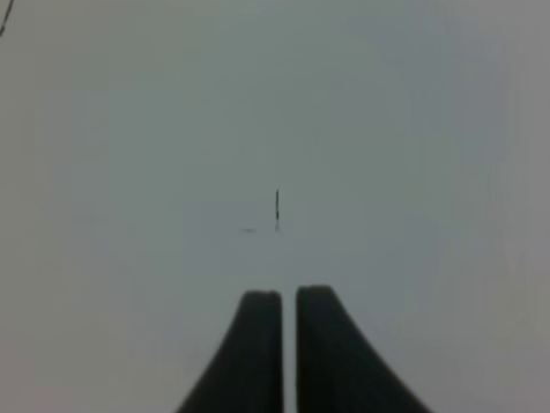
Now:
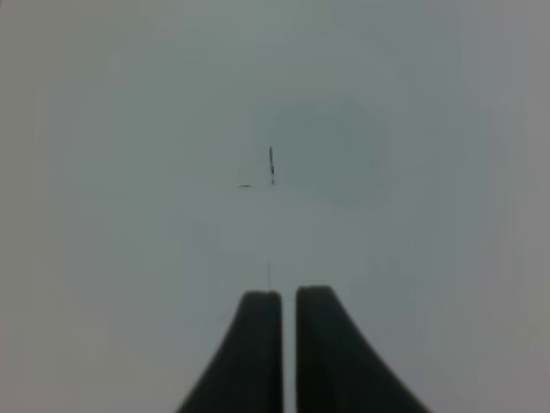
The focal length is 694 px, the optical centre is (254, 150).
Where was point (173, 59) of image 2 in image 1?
[186, 84]
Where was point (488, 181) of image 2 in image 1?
[492, 248]
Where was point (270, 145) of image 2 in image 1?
[278, 188]
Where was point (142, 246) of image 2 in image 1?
[141, 288]
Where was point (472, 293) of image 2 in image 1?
[465, 368]
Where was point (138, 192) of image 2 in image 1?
[140, 228]
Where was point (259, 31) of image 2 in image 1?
[275, 61]
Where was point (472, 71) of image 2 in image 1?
[486, 125]
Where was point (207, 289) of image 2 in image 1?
[202, 340]
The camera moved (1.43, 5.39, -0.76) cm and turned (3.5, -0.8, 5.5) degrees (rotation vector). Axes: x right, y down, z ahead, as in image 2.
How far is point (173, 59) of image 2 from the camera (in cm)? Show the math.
Match in image 1: (186, 84)
Lens distortion: small
With the camera's turn undone = (186, 84) rotated by (-3.5, 0.8, -5.5) degrees = (192, 133)
Parallax in y = 133 - 59 = 74 px
Pixels from centre = 133 - 150 = -17 px
Depth = (focal length * move down - pixels from centre * move ahead) / parallax = (694 * 5.39 - (-17) * (-0.76)) / 74 = (3740.66 - 12.92) / 74 = 3727.74 / 74 = 50.4 cm
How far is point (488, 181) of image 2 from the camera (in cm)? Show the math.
Match in image 1: (492, 248)
Lens distortion: small
With the camera's turn undone = (492, 248) rotated by (-3.5, 0.8, -5.5) degrees = (516, 268)
Parallax in y = 268 - 181 = 87 px
Pixels from centre = 268 - 150 = 118 px
Depth = (focal length * move down - pixels from centre * move ahead) / parallax = (694 * 5.39 - 118 * (-0.76)) / 87 = (3740.66 - (-89.68)) / 87 = 3830.34 / 87 = 44.0 cm
